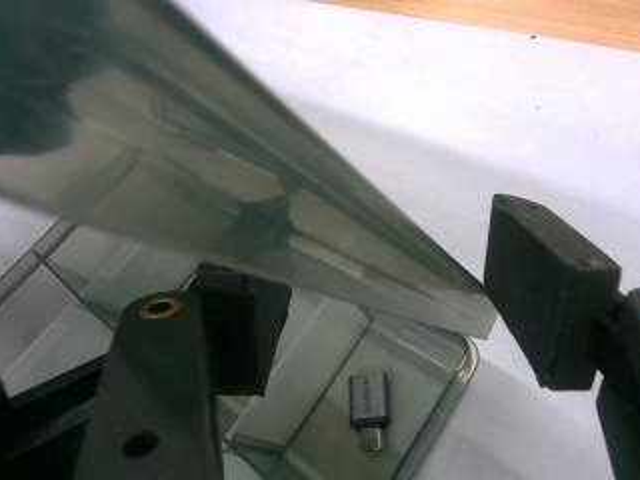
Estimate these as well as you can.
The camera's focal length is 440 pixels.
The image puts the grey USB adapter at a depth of 16 cm.
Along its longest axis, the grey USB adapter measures 3 cm.
